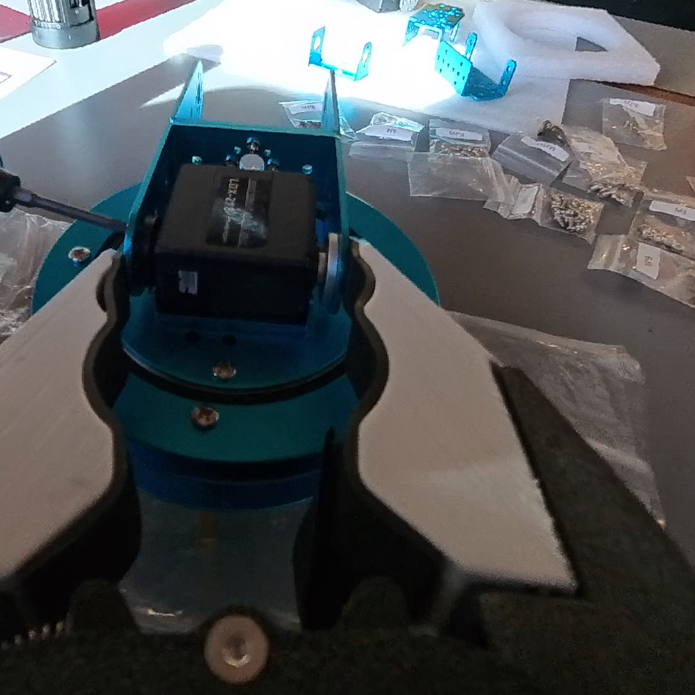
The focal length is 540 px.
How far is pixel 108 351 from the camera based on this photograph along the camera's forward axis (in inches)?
3.68

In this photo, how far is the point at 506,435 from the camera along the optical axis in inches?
3.40

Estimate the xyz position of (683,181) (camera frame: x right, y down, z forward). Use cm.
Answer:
(20.3, -10.8, 38.2)

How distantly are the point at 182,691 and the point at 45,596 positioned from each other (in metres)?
0.025

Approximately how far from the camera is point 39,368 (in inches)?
3.28

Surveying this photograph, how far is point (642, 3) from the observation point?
127.9 cm

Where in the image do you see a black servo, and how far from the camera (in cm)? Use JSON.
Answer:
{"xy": [237, 238], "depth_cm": 13.1}

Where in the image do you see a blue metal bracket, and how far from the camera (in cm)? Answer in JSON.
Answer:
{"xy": [254, 141], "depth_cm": 16.6}

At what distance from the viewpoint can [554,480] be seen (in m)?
0.081

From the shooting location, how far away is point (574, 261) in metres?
0.312

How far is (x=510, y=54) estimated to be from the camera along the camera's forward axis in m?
0.435

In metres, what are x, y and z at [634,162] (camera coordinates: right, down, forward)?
(0.179, -0.124, 0.388)

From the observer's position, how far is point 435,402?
9.0 cm
